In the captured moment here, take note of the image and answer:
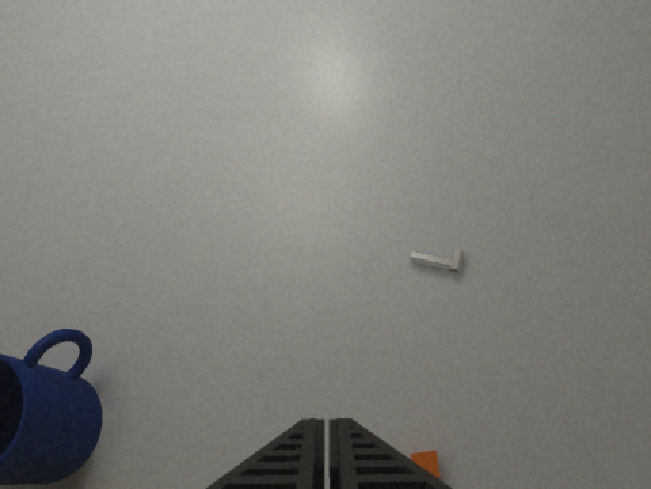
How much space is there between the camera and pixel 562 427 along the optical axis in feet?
1.40

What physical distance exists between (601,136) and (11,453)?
0.51 metres

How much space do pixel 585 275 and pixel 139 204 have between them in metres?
0.40

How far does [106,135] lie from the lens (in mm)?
603

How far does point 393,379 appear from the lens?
18.19 inches

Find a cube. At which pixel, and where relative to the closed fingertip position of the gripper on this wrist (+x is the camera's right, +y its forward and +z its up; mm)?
(427, 462), offset (72, 259, -104)

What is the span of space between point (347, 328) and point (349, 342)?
1.2 cm

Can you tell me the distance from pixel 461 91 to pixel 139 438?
0.41 metres

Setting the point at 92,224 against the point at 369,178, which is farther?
the point at 92,224

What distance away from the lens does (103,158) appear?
1.945 ft

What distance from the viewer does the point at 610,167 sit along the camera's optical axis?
492 millimetres

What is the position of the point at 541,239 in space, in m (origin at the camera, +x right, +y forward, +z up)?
(0.177, 0.480, 0.004)

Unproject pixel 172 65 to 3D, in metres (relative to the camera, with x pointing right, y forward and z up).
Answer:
(-0.159, 0.620, 0.186)

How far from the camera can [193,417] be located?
1.577 feet

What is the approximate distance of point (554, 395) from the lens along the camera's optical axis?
436 mm

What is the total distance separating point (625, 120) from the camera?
1.656 ft

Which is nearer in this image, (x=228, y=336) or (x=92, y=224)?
(x=228, y=336)

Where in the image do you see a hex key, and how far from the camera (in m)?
[440,261], 0.481 m

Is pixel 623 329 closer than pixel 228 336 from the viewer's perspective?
Yes
